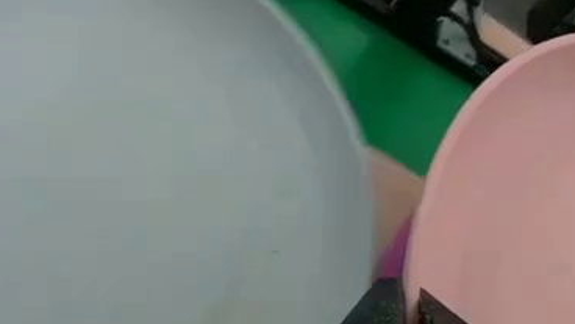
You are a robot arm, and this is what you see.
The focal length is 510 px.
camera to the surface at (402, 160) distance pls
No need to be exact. About 458 millimetres
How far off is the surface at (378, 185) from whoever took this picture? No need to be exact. About 213 millimetres
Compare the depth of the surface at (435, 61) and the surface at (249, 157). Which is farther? The surface at (435, 61)
